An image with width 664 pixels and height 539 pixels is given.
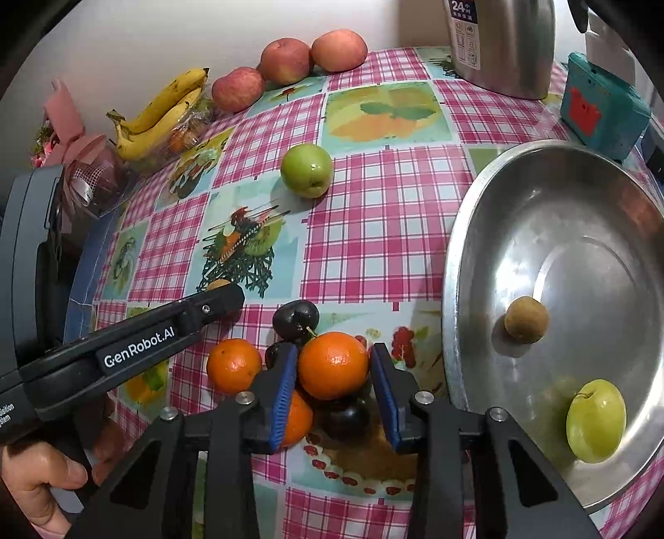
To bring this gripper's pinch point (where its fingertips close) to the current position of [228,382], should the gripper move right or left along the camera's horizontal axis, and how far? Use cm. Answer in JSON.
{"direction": "left", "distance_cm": 6.1}

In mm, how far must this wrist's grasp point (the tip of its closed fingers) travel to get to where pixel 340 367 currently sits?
19

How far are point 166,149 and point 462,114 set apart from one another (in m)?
0.408

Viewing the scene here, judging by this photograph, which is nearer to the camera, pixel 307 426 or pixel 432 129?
pixel 307 426

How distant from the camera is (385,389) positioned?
8.4 centimetres

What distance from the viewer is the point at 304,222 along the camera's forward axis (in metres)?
0.182

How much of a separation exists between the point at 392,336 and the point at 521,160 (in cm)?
13.7

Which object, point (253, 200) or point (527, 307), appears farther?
point (253, 200)

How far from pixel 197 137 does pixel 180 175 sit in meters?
0.080

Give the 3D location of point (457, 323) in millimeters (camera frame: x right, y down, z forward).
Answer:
(54, 16, 99)

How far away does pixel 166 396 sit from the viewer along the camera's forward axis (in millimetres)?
179

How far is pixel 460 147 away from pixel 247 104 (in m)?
0.299

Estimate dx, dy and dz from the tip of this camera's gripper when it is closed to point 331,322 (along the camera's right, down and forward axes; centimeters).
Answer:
(-0.1, -1.4, 2.3)

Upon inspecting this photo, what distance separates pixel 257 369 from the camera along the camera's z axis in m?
0.142

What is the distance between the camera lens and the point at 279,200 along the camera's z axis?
20.0 cm

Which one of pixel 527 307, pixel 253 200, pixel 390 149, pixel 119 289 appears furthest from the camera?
pixel 119 289

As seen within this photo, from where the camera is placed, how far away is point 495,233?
0.122 metres

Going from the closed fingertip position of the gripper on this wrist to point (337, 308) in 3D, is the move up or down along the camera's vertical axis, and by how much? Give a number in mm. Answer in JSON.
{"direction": "up", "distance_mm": 22}

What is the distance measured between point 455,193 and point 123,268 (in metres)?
0.405

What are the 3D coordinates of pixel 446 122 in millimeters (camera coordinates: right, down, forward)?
(99, -140, 169)

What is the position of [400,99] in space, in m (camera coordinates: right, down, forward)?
(0.069, -0.183, 0.194)

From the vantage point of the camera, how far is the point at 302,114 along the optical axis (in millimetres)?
229

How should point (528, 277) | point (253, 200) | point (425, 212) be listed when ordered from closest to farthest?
1. point (528, 277)
2. point (425, 212)
3. point (253, 200)

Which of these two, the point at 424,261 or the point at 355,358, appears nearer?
the point at 355,358

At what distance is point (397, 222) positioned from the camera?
0.517 feet

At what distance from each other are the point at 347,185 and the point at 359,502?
0.217 m

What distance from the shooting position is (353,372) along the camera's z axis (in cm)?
11.2
